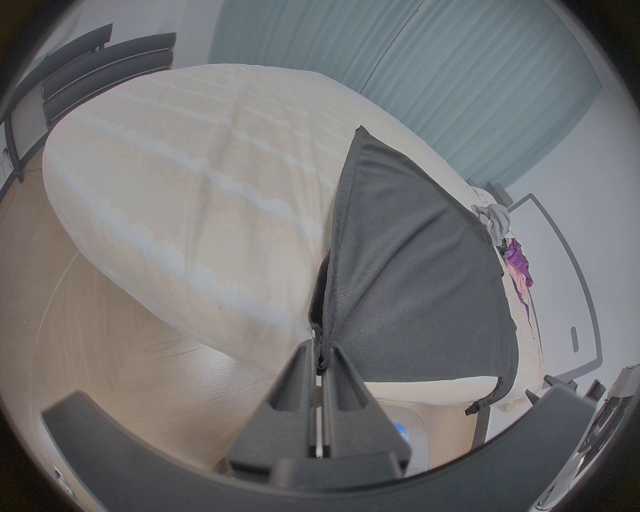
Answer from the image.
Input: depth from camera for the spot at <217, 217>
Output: The spot at <217, 217> sits about 113 mm away.
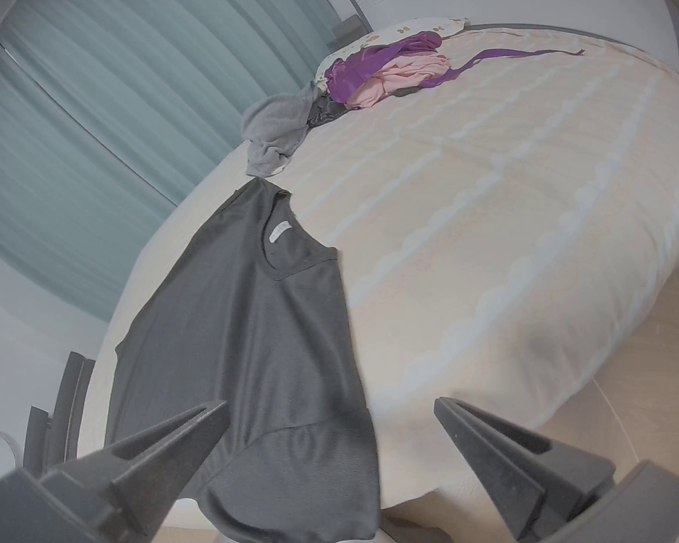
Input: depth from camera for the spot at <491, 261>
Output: The spot at <491, 261> sits about 132 mm away.
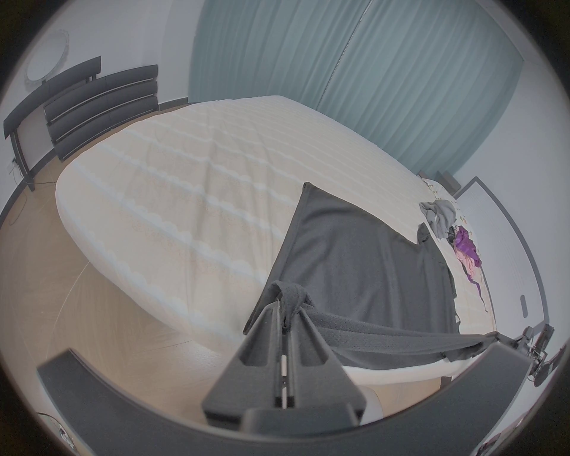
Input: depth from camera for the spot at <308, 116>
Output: The spot at <308, 116> sits about 811 mm away.
